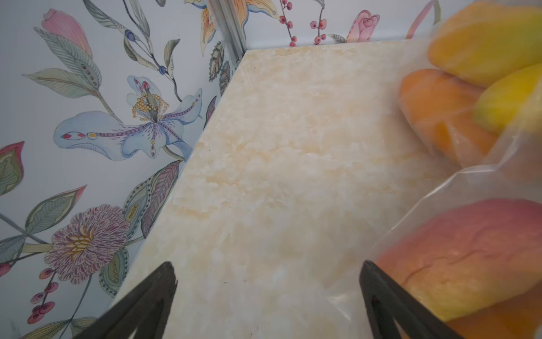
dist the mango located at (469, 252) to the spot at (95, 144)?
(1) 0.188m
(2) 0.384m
(2)
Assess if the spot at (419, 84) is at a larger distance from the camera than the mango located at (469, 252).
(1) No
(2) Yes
(2)
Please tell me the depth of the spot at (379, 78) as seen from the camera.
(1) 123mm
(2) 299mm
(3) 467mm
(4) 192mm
(2)
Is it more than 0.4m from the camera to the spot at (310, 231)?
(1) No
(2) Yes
(1)
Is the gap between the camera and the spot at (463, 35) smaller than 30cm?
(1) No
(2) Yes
(2)
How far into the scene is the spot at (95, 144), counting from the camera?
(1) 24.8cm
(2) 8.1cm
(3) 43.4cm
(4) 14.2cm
(1)
